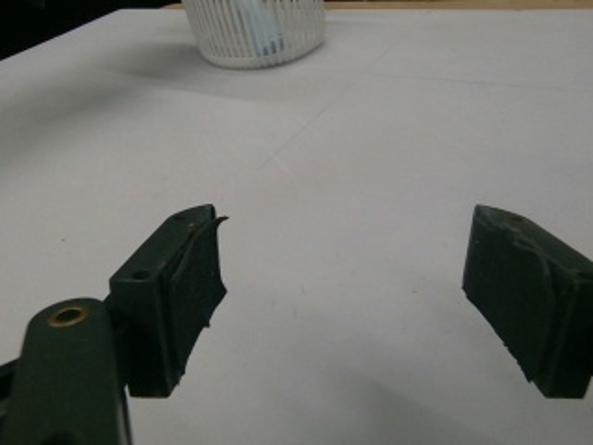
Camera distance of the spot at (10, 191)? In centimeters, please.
approximately 26.9 centimeters

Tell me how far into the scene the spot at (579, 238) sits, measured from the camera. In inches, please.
approximately 6.4 inches

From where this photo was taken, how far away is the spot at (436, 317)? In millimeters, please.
approximately 149 millimeters

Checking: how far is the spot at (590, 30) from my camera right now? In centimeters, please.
approximately 29.9 centimeters

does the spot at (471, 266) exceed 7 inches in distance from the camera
no

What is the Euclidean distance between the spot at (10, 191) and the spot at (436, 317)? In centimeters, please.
approximately 27.5 centimeters

